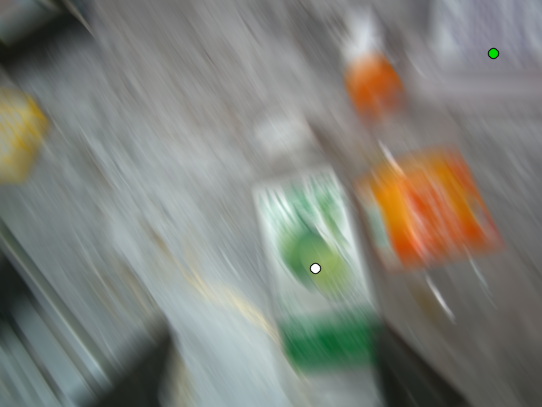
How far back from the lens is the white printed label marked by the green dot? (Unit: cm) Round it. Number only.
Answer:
13
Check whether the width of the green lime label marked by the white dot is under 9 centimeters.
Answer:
yes
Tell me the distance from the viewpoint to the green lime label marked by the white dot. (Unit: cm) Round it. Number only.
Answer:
13
